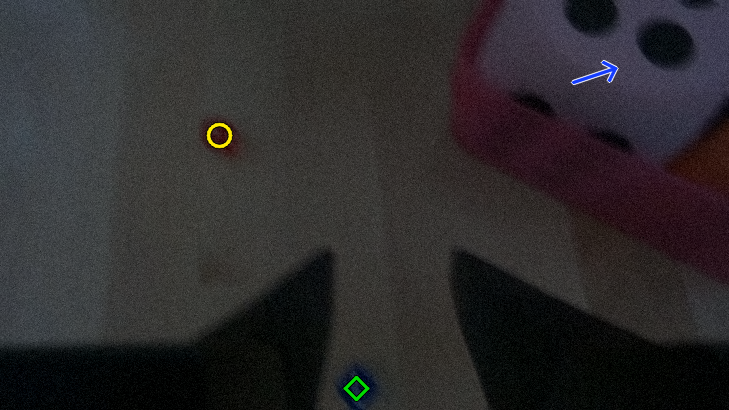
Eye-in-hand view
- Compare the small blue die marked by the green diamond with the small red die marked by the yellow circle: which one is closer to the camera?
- The closer one is the small blue die.
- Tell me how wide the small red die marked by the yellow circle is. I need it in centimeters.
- That'd be about 2 centimeters.
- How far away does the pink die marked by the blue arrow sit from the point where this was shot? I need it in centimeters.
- It's 12 centimeters away.
